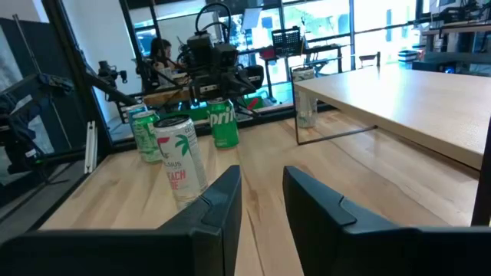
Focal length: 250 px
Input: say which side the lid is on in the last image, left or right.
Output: left
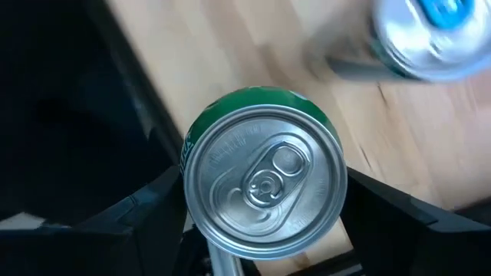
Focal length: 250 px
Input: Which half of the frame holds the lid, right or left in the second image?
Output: right
